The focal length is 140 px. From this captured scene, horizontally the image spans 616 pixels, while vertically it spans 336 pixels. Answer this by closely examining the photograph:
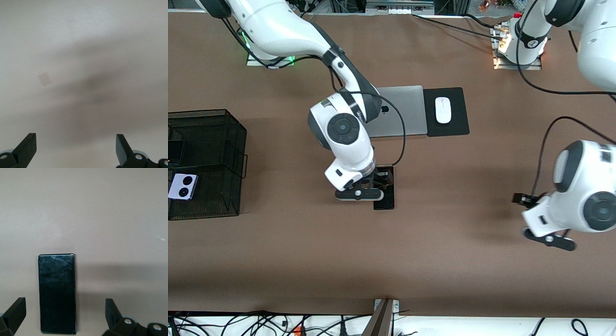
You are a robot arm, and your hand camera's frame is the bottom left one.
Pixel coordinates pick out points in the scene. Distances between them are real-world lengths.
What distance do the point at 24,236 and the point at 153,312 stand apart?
0.292 metres

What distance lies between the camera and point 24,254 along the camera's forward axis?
268mm

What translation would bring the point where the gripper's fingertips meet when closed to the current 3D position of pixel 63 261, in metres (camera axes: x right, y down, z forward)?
(-0.018, -0.041, 0.093)

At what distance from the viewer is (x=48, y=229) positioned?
266 mm

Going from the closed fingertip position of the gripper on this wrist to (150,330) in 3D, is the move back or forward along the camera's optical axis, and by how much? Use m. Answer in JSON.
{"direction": "back", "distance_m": 0.065}

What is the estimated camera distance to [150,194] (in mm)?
261

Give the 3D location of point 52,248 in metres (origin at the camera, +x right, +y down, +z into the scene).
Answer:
(-0.063, -0.007, 0.267)

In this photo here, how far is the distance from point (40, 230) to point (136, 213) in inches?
7.46

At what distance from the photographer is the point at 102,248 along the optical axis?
26.5cm

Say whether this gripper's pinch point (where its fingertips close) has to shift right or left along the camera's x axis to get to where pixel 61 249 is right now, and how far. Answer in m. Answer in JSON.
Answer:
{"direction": "left", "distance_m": 0.025}

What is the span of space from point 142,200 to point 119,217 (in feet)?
0.176

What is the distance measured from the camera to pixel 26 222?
0.876ft

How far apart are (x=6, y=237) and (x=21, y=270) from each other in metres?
0.075

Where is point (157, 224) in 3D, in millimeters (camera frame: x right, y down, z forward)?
(138, -52, 262)

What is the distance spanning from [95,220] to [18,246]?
0.164 metres

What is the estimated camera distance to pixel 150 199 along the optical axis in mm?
261

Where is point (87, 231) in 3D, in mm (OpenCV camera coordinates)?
(7, -39, 265)

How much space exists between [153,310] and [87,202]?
0.799 feet

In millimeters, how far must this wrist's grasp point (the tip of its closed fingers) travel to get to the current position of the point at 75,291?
98

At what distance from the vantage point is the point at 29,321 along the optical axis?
270 millimetres

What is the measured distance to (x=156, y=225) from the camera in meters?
0.262

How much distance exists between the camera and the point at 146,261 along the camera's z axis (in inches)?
10.38
